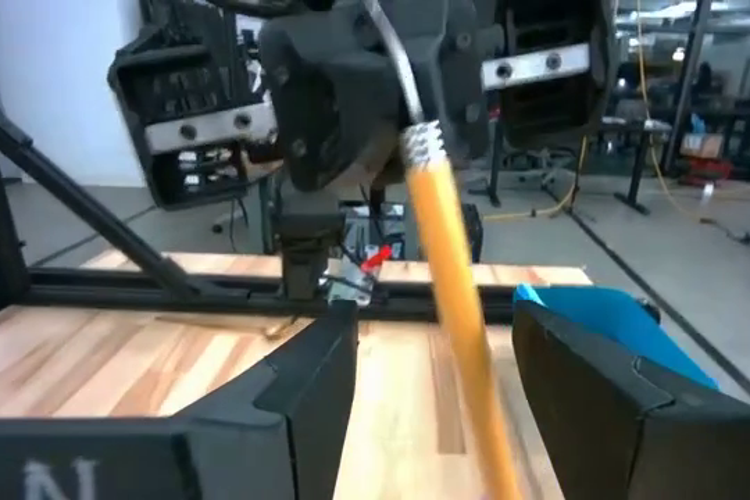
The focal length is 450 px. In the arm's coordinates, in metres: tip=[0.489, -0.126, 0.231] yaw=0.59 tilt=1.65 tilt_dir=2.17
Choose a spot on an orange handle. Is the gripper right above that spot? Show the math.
Orange handle: at (446, 278)
Where the gripper would land: (445, 322)
Offset right in the picture ≈ -0.002 m
Offset up in the picture ≈ -0.001 m
Picture right, in the arm's axes = (cos(yaw), sin(yaw)) = (cos(0.59), sin(0.59)) = (0.831, 0.556)
Picture up, in the arm's axes = (-sin(yaw), cos(yaw)) = (-0.556, 0.831)
Move = offset right * picture right + offset up * picture up = -0.002 * (0.831, 0.556) + (-0.001) * (-0.556, 0.831) = (-0.001, -0.002) m
Goal = tip + move = (0.489, -0.126) + (-0.001, -0.002) = (0.488, -0.128) m
Length of the move = sqrt((-0.001)^2 + (-0.002)^2) = 0.002 m
Lined up (within 0.02 m)? 0.002 < 0.02, so yes
